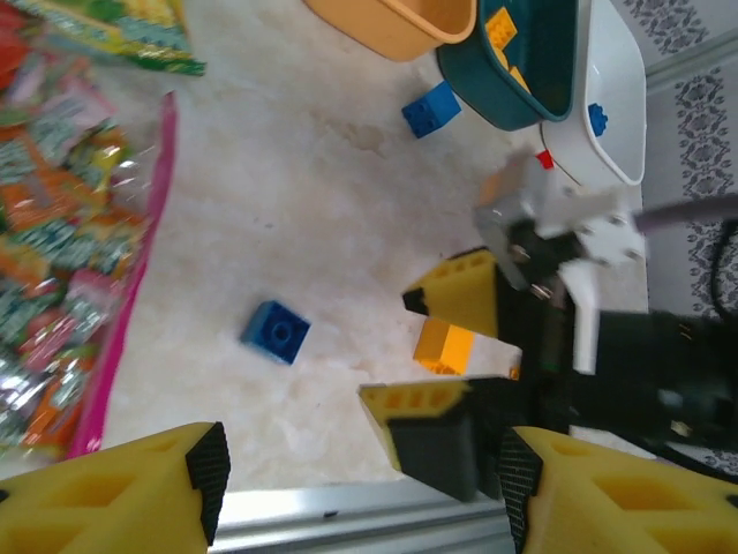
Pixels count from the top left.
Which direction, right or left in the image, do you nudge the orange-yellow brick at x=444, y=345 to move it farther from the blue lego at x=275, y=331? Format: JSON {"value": "right"}
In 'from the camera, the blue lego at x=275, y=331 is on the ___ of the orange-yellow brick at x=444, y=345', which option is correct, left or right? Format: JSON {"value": "left"}
